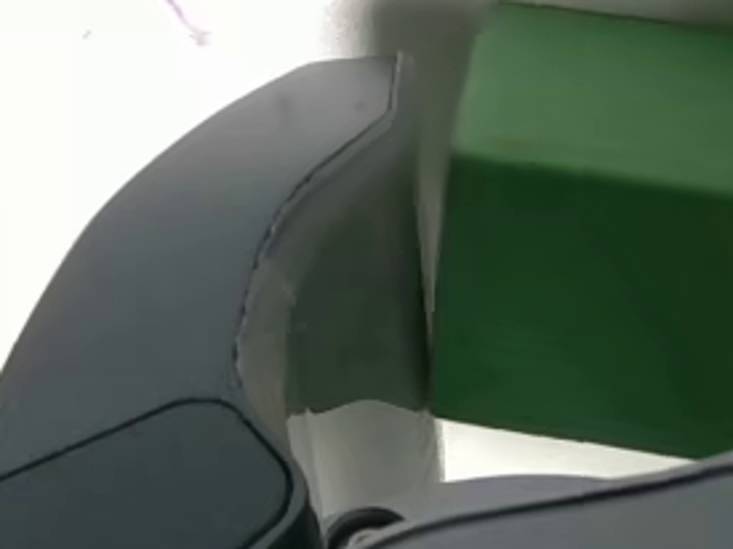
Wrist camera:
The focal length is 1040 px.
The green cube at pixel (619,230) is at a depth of 0.106 meters.
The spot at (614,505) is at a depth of 0.062 meters.
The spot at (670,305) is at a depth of 0.110 meters.
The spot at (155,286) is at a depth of 0.087 meters.
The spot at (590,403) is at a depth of 0.119 meters.
